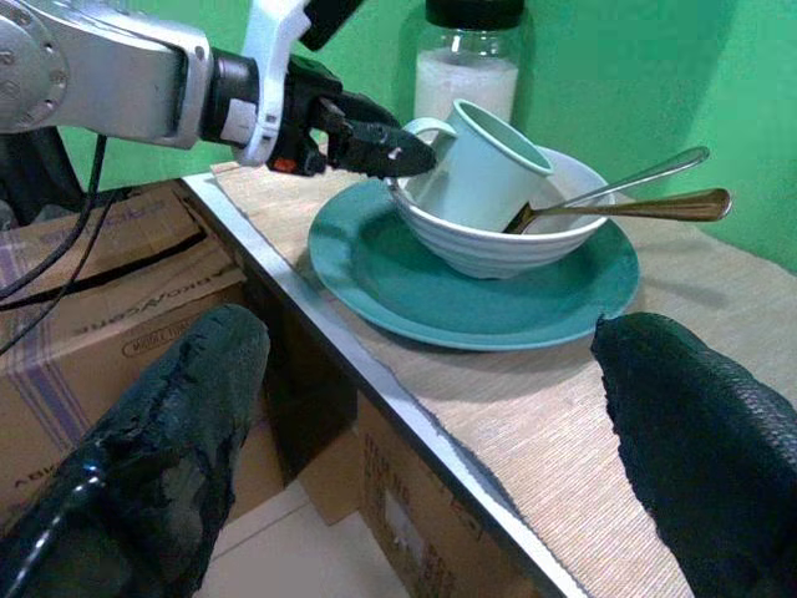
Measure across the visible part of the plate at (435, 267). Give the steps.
Real span: about 20.4 cm
Edges: (309, 245), (630, 302)
Apparent span = sqrt((630 - 309)^2 + (302 - 245)^2) = 326 px
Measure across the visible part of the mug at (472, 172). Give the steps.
Real span: about 8.9 cm
Edges: (412, 122), (519, 211)
Apparent span = sqrt((519 - 412)^2 + (211 - 122)^2) = 139 px
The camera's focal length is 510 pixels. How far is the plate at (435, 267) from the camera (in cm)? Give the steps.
Distance from the camera = focal length * real span / apparent span = 510 * 20.4 / 326 = 31.9 cm
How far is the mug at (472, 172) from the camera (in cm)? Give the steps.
Distance from the camera = focal length * real span / apparent span = 510 * 8.9 / 139 = 32.7 cm
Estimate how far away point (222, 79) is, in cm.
23.3
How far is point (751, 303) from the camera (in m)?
0.346
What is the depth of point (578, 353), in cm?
30.1
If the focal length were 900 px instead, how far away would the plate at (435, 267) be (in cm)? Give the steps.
Distance from the camera = focal length * real span / apparent span = 900 * 20.4 / 326 = 56.3 cm
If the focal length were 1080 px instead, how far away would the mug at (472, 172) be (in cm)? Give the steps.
Distance from the camera = focal length * real span / apparent span = 1080 * 8.9 / 139 = 69.2 cm
